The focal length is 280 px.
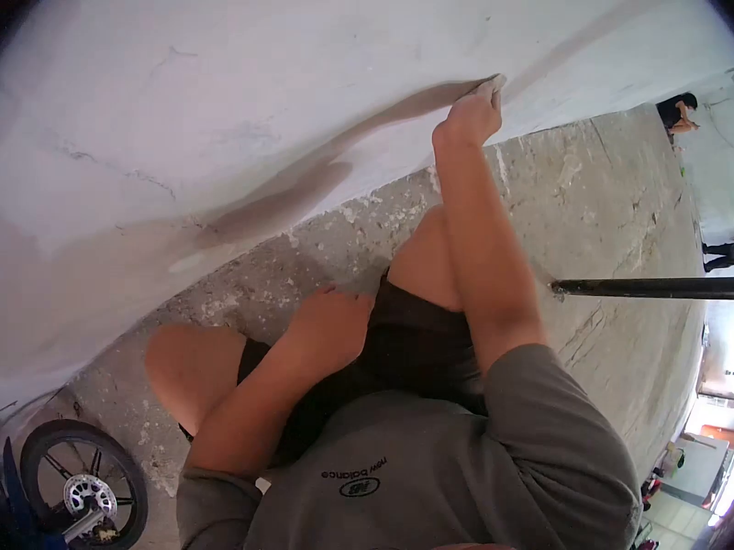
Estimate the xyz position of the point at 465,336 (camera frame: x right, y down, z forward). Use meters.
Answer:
(0.127, 0.080, 0.347)

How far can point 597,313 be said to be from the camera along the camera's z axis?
0.99m

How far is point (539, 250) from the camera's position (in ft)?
2.97

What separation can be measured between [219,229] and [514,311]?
16.41 inches

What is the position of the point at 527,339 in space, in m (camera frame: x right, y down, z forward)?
(0.164, 0.066, 0.251)

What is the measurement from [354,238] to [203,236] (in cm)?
43.1

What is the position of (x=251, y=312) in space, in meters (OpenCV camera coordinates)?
(-0.292, 0.094, 0.674)

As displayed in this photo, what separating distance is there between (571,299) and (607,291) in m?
0.19

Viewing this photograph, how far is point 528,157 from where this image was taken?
900 millimetres

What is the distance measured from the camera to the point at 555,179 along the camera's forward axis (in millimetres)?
948

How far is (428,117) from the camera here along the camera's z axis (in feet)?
1.23

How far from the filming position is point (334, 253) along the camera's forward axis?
0.73m

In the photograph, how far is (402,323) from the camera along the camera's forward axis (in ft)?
1.31

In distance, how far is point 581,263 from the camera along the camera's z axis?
0.97 meters

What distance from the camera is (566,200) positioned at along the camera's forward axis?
0.96 m

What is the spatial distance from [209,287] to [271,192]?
0.40m

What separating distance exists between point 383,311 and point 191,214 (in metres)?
0.30
